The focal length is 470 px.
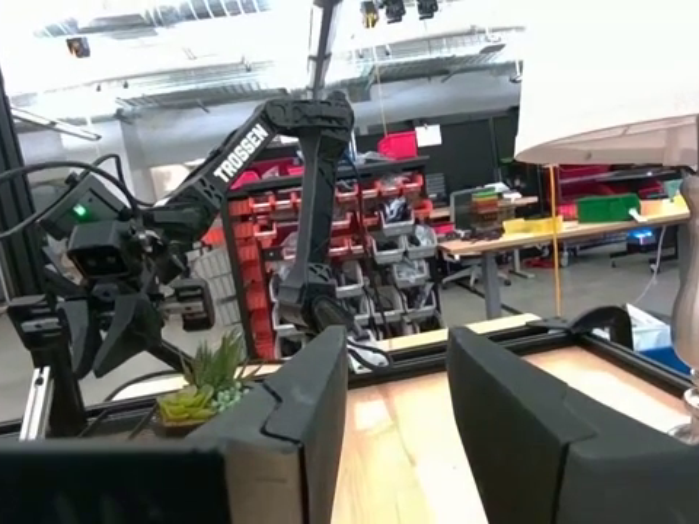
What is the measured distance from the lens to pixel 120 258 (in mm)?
442

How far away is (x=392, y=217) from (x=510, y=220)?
91.4cm

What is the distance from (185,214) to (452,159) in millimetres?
4676

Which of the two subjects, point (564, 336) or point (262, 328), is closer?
point (564, 336)

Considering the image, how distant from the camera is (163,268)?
0.511 metres

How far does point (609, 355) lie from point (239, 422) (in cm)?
66.6

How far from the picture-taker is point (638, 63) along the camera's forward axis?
0.248 meters

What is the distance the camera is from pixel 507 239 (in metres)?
2.318

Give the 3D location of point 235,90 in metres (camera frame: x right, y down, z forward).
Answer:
(-1.233, -1.840, 5.053)

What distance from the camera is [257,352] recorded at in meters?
2.624

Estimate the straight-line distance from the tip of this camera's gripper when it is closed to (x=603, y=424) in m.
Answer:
0.054

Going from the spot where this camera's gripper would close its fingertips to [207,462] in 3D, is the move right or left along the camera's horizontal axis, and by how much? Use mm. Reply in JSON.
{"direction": "left", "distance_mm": 21}

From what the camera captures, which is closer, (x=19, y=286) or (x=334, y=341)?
(x=334, y=341)

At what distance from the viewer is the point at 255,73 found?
4.958 m

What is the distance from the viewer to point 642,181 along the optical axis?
4.086m

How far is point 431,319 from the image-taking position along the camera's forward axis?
93.89 inches

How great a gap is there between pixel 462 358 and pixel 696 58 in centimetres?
23.5

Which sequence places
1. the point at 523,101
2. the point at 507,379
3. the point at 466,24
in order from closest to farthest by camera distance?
the point at 507,379
the point at 523,101
the point at 466,24

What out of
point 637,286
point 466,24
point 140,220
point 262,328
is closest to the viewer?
point 140,220

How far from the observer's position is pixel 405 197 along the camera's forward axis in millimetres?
2244

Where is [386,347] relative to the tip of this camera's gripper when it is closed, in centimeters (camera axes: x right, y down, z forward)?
(4.9, 11.8, 64.8)

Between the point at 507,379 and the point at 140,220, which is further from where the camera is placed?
the point at 140,220

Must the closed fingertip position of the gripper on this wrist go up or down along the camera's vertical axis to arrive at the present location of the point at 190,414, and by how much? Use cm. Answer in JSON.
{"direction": "down", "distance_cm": 14.3}

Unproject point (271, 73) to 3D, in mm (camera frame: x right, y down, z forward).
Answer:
(-829, -1999, 4981)

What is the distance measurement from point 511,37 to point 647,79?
17.594 feet

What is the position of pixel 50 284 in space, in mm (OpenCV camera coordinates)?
(-380, 29, 592)

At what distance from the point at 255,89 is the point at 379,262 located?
3.592 m
